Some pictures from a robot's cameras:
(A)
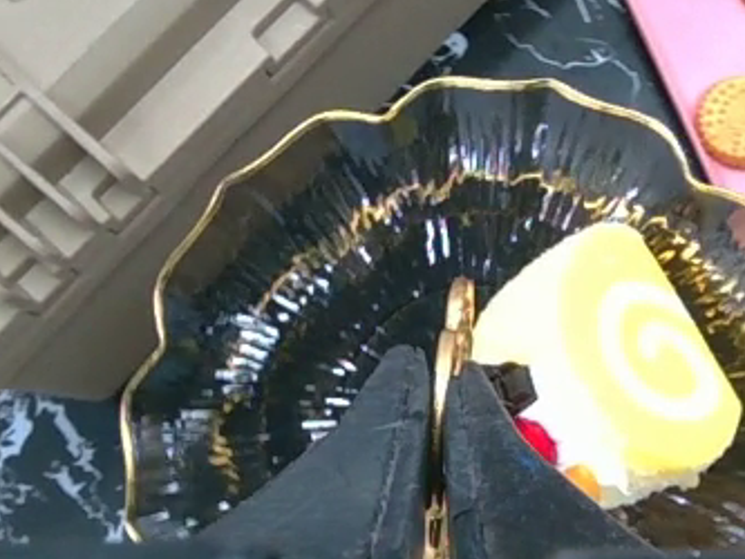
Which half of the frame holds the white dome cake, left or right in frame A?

right

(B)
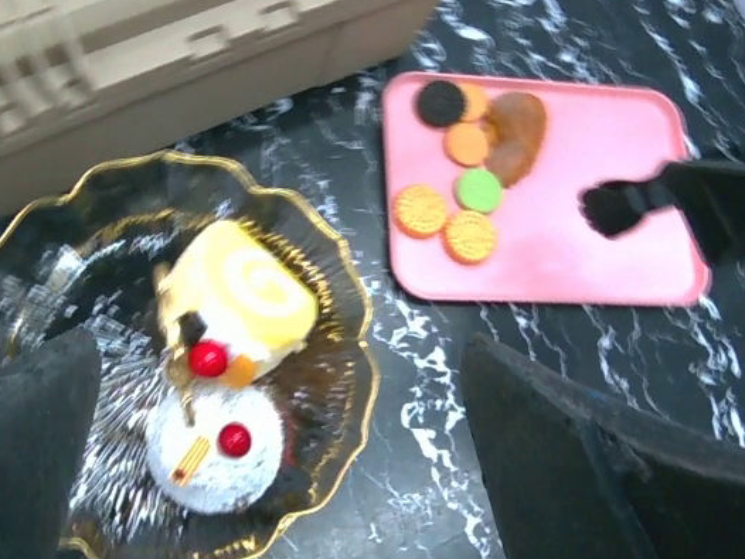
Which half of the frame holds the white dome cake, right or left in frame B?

left

